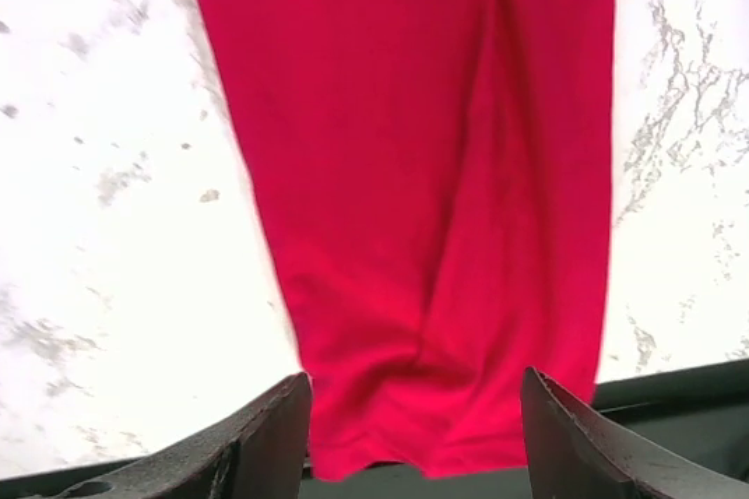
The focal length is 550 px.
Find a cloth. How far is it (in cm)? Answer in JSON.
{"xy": [421, 122], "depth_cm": 26.3}
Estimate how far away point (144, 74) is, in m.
0.237
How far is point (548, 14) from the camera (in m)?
0.253
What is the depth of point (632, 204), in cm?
30.4
